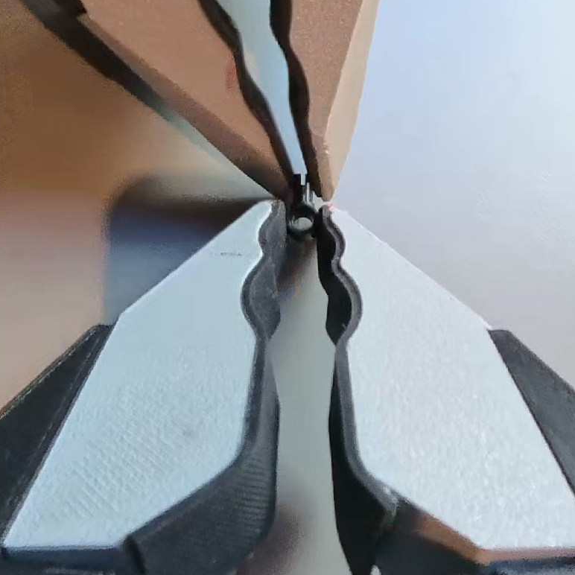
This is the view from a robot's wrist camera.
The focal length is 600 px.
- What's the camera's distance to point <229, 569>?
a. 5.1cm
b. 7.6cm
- b. 7.6cm
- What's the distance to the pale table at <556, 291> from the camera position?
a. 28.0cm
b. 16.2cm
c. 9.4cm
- b. 16.2cm
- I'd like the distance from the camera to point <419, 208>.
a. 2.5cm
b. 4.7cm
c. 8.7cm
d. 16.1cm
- d. 16.1cm
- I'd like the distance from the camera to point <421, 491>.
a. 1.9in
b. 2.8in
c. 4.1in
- b. 2.8in
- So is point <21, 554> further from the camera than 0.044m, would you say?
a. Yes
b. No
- a. Yes
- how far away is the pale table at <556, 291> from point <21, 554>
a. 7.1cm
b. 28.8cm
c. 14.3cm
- c. 14.3cm
